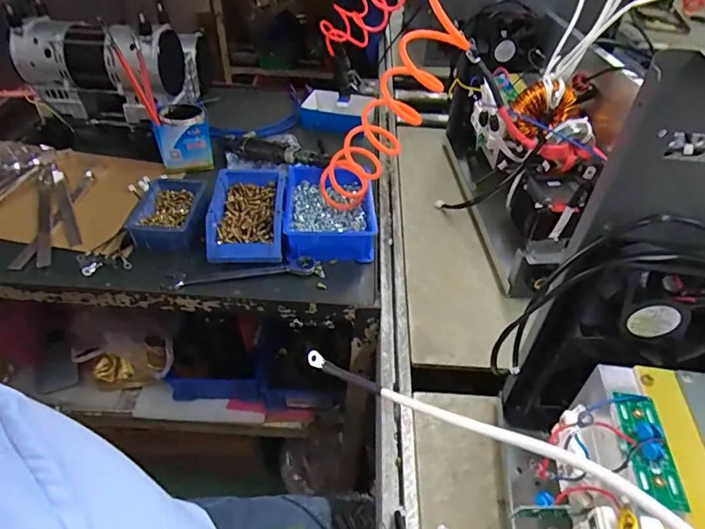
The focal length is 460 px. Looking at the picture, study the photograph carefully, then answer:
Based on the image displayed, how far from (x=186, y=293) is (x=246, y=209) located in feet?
0.593

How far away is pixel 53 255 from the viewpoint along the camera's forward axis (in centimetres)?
73.5

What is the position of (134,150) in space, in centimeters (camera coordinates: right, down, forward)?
(-45.7, -24.0, 95.4)

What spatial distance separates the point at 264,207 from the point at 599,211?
1.809ft

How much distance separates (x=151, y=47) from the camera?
0.919 metres

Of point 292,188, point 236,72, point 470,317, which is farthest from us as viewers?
point 236,72

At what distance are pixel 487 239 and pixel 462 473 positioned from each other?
0.452 m

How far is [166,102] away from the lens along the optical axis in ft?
3.190

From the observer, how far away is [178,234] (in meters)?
0.726

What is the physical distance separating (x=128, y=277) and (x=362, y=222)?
15.05 inches

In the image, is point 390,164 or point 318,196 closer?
point 318,196

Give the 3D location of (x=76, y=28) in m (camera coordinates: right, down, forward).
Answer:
(-0.545, -0.467, 0.899)

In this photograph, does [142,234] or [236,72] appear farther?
[236,72]

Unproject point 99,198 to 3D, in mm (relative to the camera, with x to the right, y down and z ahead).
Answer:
(-516, -134, 929)

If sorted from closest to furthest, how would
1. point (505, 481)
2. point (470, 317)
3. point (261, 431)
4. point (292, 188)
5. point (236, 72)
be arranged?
point (505, 481)
point (470, 317)
point (292, 188)
point (261, 431)
point (236, 72)

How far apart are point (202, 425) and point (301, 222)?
0.529 meters

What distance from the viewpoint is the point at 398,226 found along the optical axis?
845mm

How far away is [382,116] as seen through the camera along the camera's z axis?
1.172 meters

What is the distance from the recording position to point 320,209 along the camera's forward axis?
81.9cm

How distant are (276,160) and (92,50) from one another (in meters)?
0.404

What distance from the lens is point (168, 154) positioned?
2.933 ft

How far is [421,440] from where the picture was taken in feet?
1.778

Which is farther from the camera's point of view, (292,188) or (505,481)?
(292,188)
